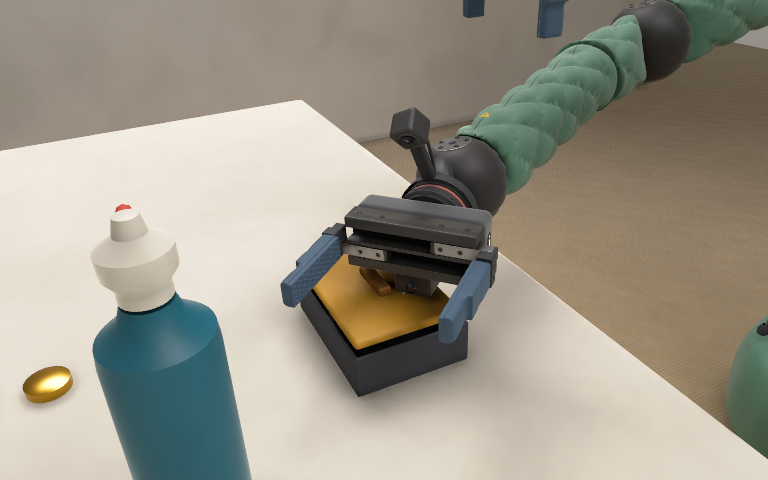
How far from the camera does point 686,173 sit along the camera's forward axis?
272.0cm

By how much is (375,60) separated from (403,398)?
8.935 ft

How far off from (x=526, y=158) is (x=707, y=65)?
13.825ft

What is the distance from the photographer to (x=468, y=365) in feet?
1.731

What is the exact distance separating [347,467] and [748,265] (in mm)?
2032

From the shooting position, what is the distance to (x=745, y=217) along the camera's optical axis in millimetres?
2358

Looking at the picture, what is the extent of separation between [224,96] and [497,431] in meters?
2.585

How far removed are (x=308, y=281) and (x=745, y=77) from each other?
4251mm

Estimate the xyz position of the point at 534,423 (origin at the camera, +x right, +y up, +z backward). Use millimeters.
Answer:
(110, -135, -469)

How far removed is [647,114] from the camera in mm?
3399

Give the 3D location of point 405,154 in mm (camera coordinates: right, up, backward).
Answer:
(102, 407, -3040)

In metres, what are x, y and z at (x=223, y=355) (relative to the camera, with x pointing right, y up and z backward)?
(-0.079, -0.057, -0.316)

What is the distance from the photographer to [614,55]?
2.659 ft

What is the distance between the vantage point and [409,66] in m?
3.130

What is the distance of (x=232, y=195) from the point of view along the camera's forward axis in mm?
840

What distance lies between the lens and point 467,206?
540mm

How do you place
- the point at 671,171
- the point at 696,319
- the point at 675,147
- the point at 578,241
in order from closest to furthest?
the point at 696,319, the point at 578,241, the point at 671,171, the point at 675,147

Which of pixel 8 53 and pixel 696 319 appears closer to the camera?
pixel 696 319

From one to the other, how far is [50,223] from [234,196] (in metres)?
0.224

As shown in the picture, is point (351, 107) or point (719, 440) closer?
point (719, 440)

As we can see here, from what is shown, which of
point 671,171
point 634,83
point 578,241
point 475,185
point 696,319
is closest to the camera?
point 475,185

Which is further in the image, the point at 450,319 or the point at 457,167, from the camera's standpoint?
the point at 457,167

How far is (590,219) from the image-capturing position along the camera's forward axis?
2393 mm
